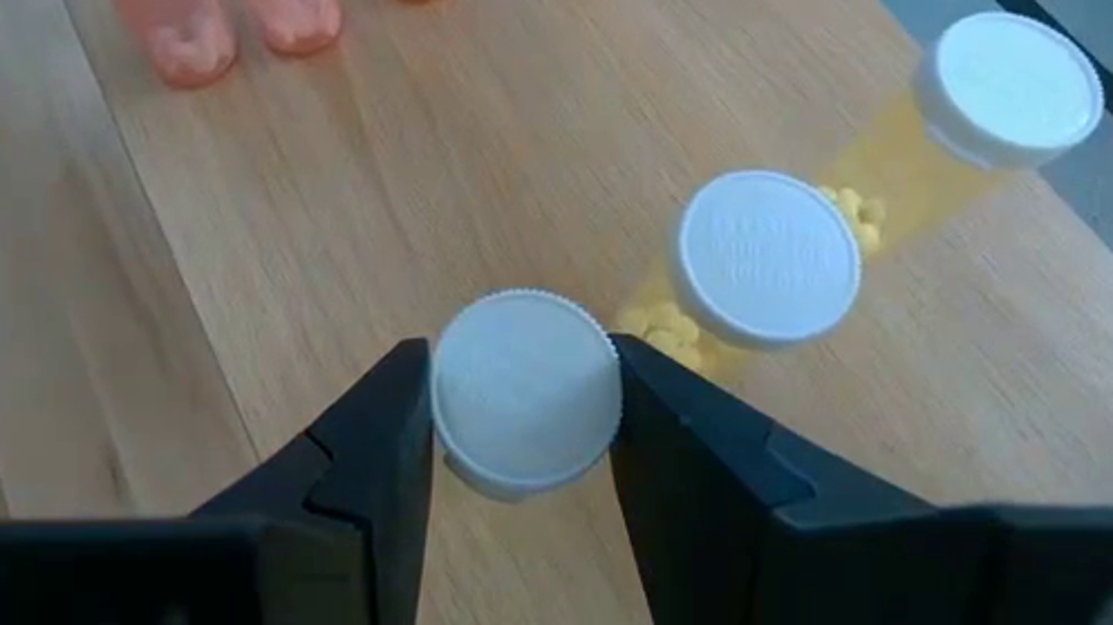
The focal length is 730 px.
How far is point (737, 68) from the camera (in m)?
0.189
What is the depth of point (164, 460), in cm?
28.8
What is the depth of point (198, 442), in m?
0.291
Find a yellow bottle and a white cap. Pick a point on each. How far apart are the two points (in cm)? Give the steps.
Yellow bottle: at (1002, 106), depth ≈ 11.5 cm
White cap: at (522, 361), depth ≈ 9.6 cm
Gap in the image plane ≈ 8.7 cm
Depth gap = 11.5 - 9.6 = 1.9 cm
Straight-line distance = √(gap in the image plane² + depth gap²) = √(8.7² + 1.9²) = 8.9 cm
